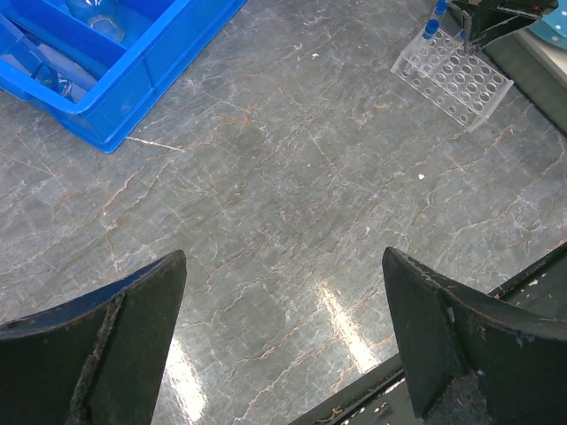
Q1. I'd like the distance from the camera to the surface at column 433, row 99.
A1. 44.7cm.

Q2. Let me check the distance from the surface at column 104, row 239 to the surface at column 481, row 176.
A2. 43.3cm.

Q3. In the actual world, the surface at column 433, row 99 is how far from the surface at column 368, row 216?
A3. 19.0cm.

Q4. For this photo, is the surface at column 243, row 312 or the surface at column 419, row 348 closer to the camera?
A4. The surface at column 419, row 348.

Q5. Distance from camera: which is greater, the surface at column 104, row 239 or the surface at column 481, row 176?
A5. The surface at column 481, row 176.

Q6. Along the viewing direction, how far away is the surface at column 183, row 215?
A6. 35.6cm.

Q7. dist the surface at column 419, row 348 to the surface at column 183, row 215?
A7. 29.2cm.

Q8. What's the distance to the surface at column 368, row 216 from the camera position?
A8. 38.7cm.

